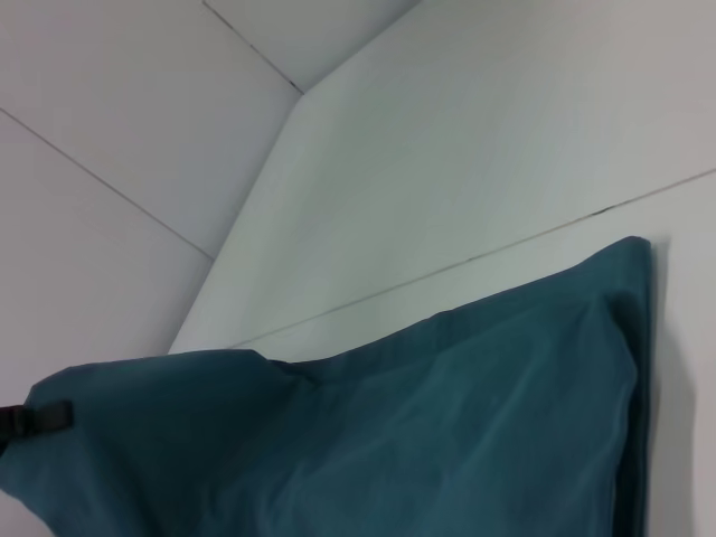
Roughly how much farther back than the point at (632, 373) is the point at (469, 180)? (Unit: cm) Number only. 25.8
Roughly how much farther back than the point at (608, 445) is the point at (320, 285)? (Unit: cm) Number only. 38.3
Roughly how much farther back than the point at (591, 464) is the point at (19, 293)? (Unit: cm) Number only. 56.0
depth of the point at (72, 97)
(Unit: cm) Number only. 98.5
Give an estimate of the distance between the point at (320, 285) and the point at (591, 464). (Unit: cm) Number only. 42.2
